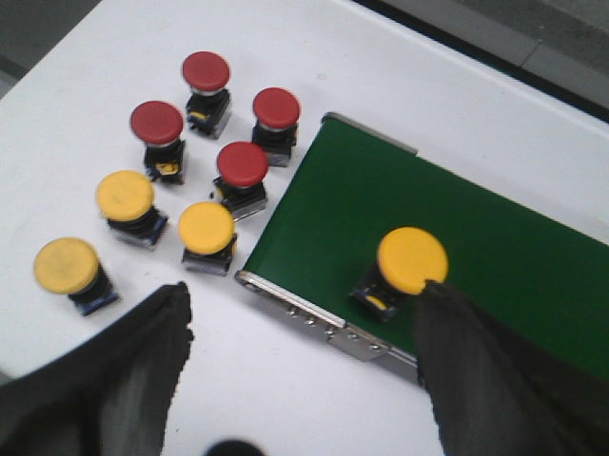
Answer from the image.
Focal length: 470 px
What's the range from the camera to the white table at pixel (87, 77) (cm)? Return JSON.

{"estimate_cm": 43.9}

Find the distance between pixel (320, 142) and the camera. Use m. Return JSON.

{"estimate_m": 0.366}

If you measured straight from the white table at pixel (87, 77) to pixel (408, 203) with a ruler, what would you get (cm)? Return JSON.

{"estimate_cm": 31.8}

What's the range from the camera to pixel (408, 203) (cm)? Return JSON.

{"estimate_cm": 35.3}

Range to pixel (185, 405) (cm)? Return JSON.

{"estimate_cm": 33.9}

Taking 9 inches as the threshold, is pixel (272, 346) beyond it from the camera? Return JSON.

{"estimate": true}

